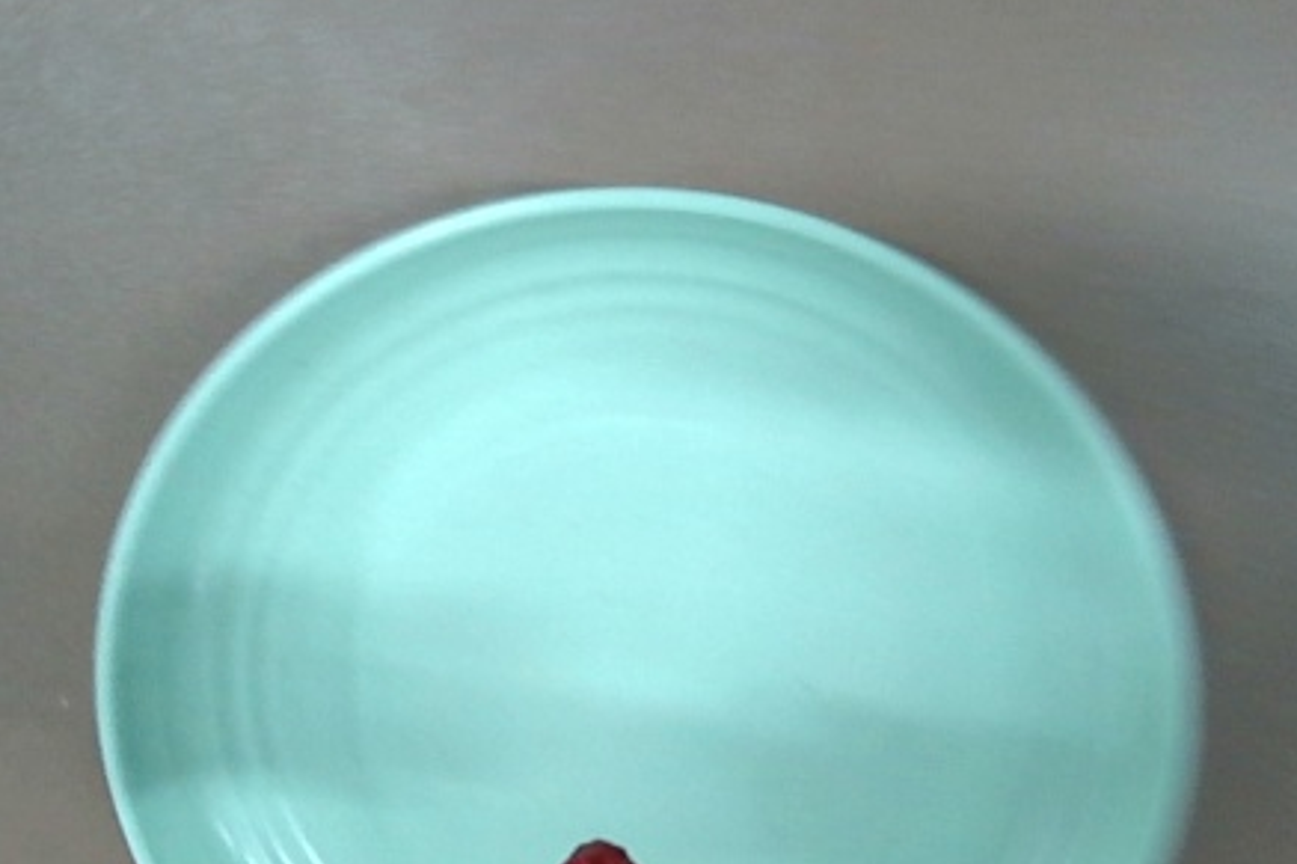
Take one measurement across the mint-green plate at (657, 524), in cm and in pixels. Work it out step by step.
True span: about 19.1 cm
Edge pixels: (106, 582), (1198, 692)
Apparent span = sqrt((1198 - 106)^2 + (692 - 582)^2) = 1098 px
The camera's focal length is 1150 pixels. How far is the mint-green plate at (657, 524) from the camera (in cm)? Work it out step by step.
Depth = focal length * true span / apparent span = 1150 * 19.1 / 1098 = 20.0 cm
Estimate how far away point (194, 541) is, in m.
0.208
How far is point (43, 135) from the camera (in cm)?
20.2
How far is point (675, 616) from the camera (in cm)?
22.2
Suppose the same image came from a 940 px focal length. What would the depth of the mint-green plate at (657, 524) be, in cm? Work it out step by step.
Depth = focal length * true span / apparent span = 940 * 19.1 / 1098 = 16.4 cm
